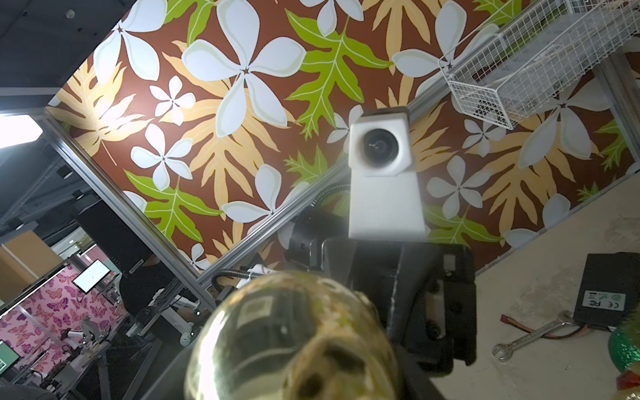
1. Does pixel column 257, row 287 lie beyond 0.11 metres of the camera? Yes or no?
No.
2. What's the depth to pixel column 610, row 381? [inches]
19.9 inches.
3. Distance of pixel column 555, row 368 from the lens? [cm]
55.8 centimetres.
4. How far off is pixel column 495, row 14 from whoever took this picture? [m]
0.668 metres.
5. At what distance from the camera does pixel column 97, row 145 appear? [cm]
66.7 centimetres.
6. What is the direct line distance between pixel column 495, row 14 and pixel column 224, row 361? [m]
0.813 metres.
